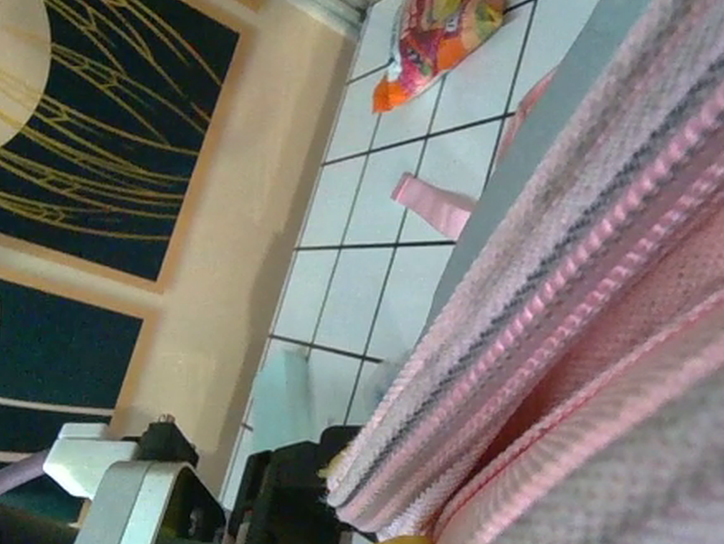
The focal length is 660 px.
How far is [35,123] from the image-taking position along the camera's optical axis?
702 millimetres

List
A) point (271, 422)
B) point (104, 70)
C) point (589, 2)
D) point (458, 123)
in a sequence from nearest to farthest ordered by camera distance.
point (589, 2) → point (458, 123) → point (271, 422) → point (104, 70)

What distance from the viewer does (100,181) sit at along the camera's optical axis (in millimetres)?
731

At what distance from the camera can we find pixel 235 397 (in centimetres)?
80.2

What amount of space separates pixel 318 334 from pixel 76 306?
27.3 centimetres

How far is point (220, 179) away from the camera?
792mm

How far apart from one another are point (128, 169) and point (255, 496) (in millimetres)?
574

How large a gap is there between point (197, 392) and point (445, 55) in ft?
1.55

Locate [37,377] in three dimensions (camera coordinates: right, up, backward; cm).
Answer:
(-33.4, -11.0, -69.9)

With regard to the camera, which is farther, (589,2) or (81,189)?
(81,189)

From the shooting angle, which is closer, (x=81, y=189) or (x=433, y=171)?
(x=433, y=171)

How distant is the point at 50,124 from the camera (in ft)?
2.32

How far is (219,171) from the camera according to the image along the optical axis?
2.594 feet

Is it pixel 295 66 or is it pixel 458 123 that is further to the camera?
pixel 295 66

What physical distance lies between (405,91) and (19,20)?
1.303 feet

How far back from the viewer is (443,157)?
54.5 centimetres

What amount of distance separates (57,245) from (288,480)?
1.831ft

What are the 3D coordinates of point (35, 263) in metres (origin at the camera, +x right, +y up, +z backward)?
(-0.331, 0.007, -0.700)

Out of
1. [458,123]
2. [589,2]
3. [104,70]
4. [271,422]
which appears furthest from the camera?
[104,70]

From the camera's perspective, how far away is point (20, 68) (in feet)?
2.28

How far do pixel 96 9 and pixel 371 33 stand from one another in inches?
11.30

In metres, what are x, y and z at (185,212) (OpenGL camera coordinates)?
(-0.198, 0.066, -0.772)

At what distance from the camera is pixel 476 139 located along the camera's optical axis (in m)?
0.51
